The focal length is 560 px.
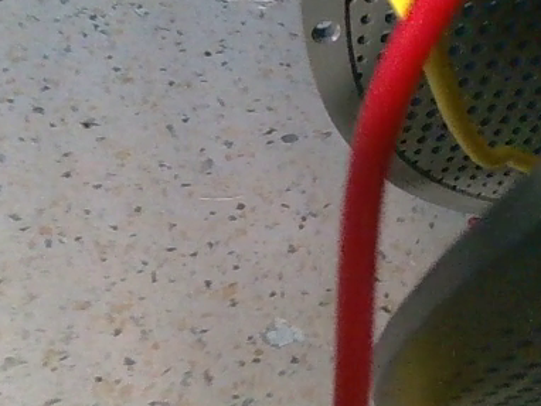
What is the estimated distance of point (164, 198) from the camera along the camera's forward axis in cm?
16.5

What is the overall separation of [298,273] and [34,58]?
10.8 centimetres

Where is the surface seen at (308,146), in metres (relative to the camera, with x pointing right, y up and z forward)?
(0.012, 0.018, 0.180)

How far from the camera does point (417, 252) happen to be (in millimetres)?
169

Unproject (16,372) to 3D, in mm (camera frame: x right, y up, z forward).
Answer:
(-64, -43, 137)

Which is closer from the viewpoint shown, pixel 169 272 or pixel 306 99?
pixel 169 272

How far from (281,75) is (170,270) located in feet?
0.26

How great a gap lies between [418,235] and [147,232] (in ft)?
0.27

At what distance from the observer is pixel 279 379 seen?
146 millimetres

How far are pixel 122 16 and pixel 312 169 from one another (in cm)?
8.3

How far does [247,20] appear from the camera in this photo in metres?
0.20

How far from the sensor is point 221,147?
175mm

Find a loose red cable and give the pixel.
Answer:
[357, 354]

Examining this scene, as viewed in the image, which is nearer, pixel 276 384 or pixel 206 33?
pixel 276 384

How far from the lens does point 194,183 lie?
6.63 inches

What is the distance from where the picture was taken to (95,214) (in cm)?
15.9

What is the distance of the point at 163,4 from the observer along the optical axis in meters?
0.20
